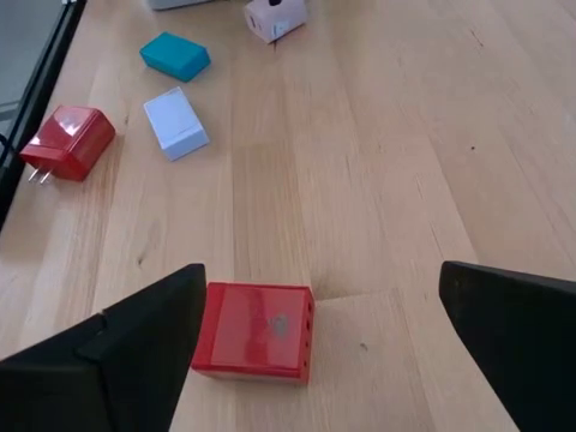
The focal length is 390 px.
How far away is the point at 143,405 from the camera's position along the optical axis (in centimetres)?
7.2

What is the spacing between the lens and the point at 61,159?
11.52 inches

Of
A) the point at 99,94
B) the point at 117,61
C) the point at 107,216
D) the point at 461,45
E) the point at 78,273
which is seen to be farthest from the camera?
the point at 117,61

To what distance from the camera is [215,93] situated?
340 millimetres

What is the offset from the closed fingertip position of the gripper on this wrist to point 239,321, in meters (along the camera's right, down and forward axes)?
(-0.036, 0.034, 0.086)

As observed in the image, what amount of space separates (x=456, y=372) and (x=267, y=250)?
12.4 centimetres

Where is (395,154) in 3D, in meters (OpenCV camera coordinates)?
(0.074, -0.043, 0.267)

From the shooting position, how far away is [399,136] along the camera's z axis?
27.5 centimetres

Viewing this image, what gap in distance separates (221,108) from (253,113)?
31 mm

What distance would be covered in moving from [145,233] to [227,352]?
12.1 centimetres

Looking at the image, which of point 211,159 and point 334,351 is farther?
point 211,159

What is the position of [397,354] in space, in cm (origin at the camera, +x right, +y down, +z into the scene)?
(5.6, 7.1, 19.9)

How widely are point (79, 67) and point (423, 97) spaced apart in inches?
13.63

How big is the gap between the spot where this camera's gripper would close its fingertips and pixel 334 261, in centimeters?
12.6

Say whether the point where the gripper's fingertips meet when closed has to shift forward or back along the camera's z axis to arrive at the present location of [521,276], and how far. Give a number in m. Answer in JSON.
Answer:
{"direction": "back", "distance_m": 0.023}

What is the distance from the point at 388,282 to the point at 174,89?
23.5cm

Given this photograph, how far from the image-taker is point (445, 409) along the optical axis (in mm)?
182

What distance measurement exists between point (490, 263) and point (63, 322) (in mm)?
261

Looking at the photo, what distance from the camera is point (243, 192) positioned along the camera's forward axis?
27.5 centimetres

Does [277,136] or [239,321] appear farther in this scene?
[277,136]

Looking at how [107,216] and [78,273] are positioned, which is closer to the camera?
[78,273]

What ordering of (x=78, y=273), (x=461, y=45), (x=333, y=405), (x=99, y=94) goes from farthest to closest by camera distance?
(x=99, y=94) > (x=461, y=45) > (x=78, y=273) > (x=333, y=405)

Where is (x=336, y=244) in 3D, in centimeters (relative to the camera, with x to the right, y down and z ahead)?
(3.0, 1.7, 23.9)

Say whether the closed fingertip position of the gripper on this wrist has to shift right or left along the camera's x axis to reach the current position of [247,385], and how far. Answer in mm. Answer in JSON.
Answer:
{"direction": "left", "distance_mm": 33}

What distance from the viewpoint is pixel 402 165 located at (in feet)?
0.858

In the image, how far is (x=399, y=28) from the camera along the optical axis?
340 millimetres

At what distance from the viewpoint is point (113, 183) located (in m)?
0.305
